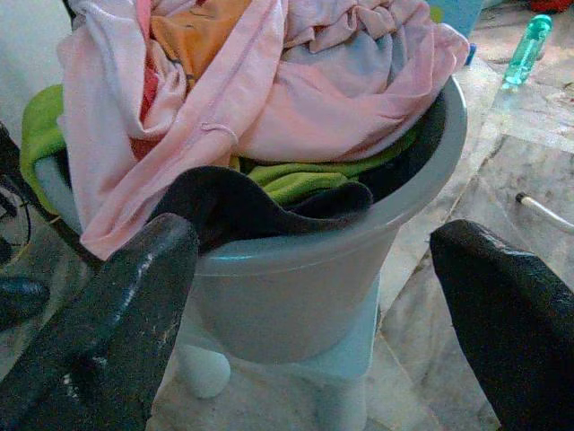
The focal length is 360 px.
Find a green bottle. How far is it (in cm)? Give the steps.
Pixel: (526, 50)
Edges: (518, 44), (538, 54)
Span in pixels = √((538 - 518)² + (54 - 44)²) = 22 px
Physical span ≈ 6.7 cm
Distance from the camera = focal length × physical span / span in pixels = 360 × 6.7 / 22 = 109.6 cm
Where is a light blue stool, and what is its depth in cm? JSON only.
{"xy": [355, 359], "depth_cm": 41.8}
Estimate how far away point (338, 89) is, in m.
0.247
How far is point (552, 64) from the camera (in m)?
1.263
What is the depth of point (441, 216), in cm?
88.1
